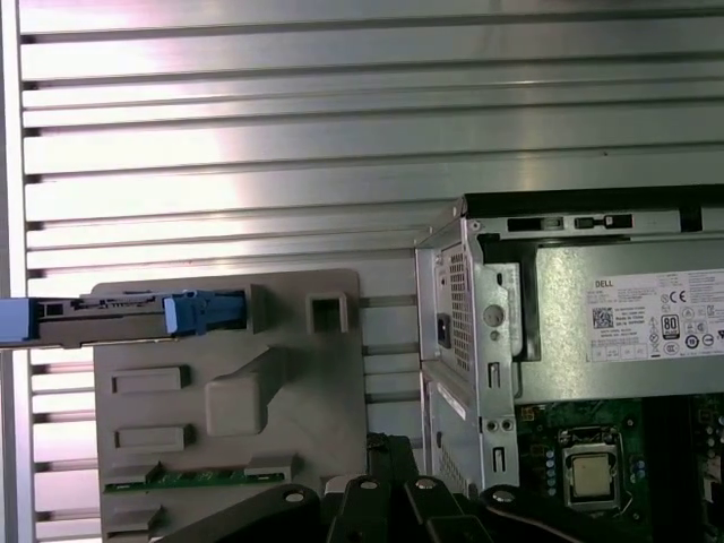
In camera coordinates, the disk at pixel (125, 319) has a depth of 21.5 cm.
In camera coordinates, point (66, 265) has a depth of 37.0 cm.
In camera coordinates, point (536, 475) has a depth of 34.9 cm.
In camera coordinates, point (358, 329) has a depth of 36.8 cm.
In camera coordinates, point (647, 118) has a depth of 38.7 cm.
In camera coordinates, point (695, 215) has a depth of 21.1 cm.
